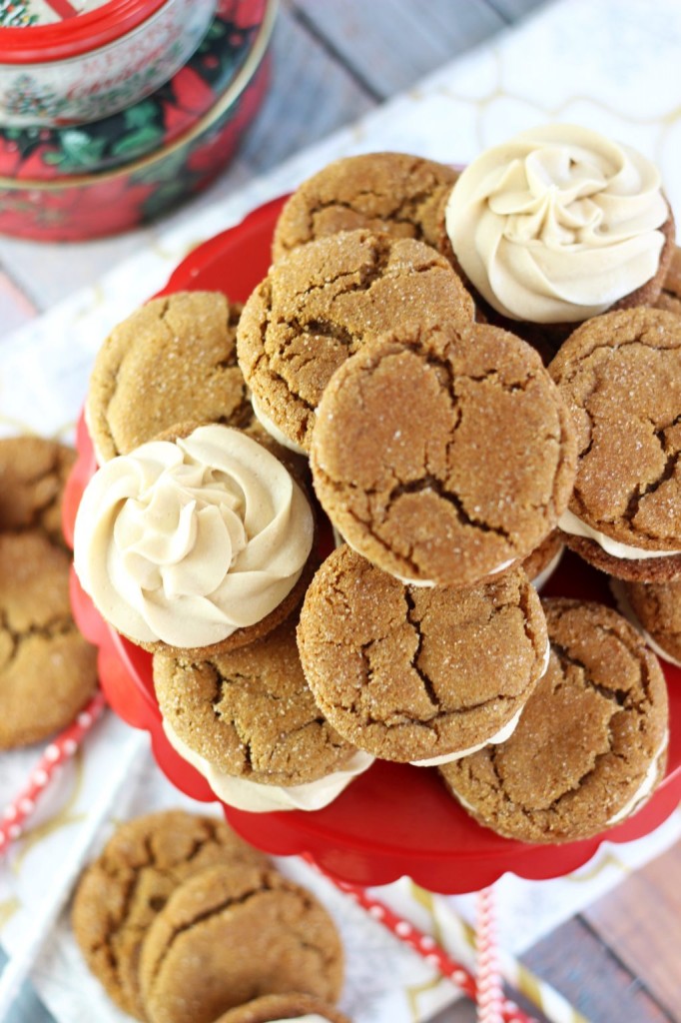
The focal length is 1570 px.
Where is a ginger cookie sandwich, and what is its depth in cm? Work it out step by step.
Pixel: (443, 453)
Endpoints: (311, 451), (575, 455)
Apparent size = sqrt((575 - 311)^2 + (455 - 451)^2) = 264 px
True size ≈ 6.0 cm
Distance = focal length * true size / apparent size = 1570 * 6.0 / 264 = 35.7 cm
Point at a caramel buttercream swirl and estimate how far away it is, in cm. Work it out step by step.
Pixel: (193, 537)
Endpoints: (78, 576), (305, 499)
Apparent size = sqrt((305 - 78)^2 + (576 - 499)^2) = 240 px
True size ≈ 6.2 cm
Distance = focal length * true size / apparent size = 1570 * 6.2 / 240 = 40.6 cm
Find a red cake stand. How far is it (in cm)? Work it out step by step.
Pixel: (385, 792)
Endpoints: (166, 286), (472, 889)
Apparent size = sqrt((472 - 166)^2 + (889 - 286)^2) = 676 px
True size ≈ 19.1 cm
Distance = focal length * true size / apparent size = 1570 * 19.1 / 676 = 44.4 cm
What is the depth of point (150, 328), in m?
0.450
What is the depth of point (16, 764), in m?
0.533
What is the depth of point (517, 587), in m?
0.399
